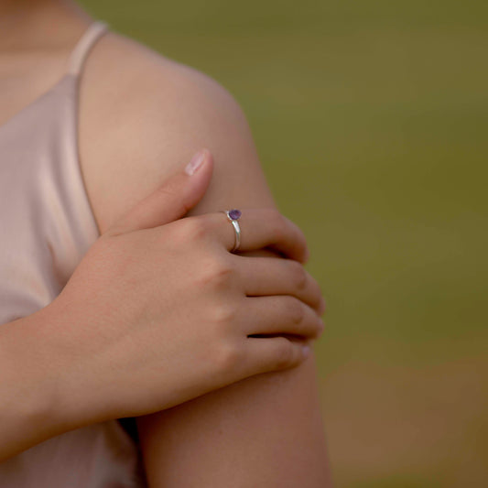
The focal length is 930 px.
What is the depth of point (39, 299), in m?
0.453
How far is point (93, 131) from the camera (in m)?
0.470
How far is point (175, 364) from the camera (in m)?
0.413
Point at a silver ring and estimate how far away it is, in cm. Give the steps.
Position in the image: (235, 225)
Endpoints: (233, 209), (237, 249)
Span in the image = √((237 - 233)² + (249 - 209)²) = 40 px
Physical span ≈ 1.9 cm
Distance from the camera = focal length × physical span / span in the image = 930 × 1.9 / 40 = 44.2 cm
